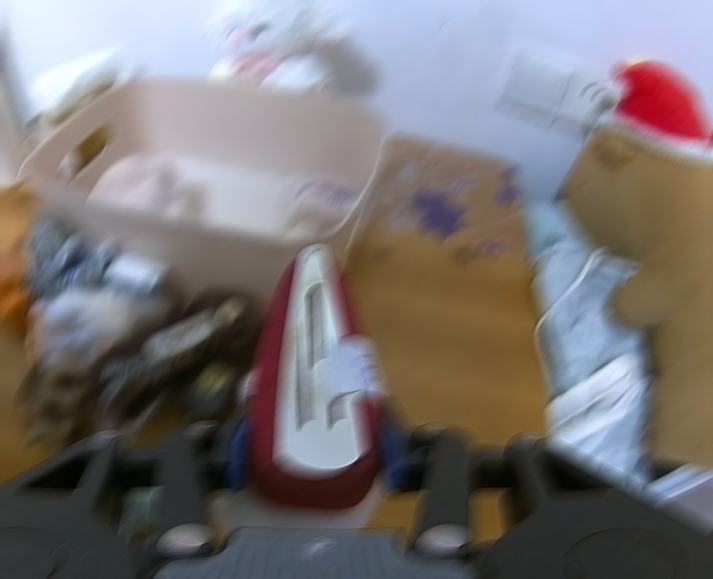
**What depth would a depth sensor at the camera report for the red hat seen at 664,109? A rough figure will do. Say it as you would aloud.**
Thirty-six centimetres.

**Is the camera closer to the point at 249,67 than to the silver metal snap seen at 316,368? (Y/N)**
N.

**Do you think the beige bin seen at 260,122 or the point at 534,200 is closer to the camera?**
The beige bin seen at 260,122.

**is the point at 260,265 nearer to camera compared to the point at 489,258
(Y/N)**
Y.

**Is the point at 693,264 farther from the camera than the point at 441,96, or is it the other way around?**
The point at 441,96.

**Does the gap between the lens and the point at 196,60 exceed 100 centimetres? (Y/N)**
N.

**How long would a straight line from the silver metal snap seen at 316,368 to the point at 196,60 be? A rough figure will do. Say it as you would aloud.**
Fifty-six centimetres.

